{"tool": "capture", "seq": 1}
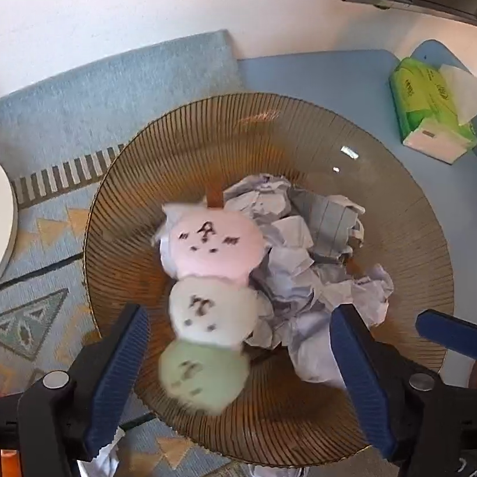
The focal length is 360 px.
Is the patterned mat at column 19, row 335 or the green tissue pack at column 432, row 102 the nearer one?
The patterned mat
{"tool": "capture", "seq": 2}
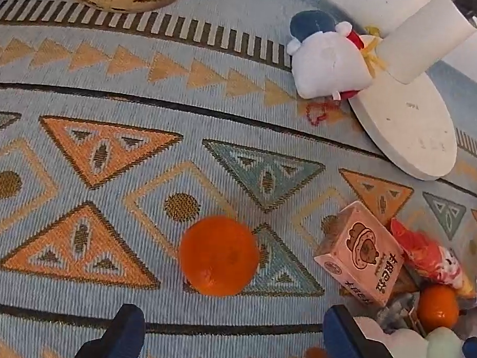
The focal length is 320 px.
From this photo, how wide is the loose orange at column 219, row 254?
1.5 inches
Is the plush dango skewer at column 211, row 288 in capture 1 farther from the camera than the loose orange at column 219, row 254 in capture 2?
Yes
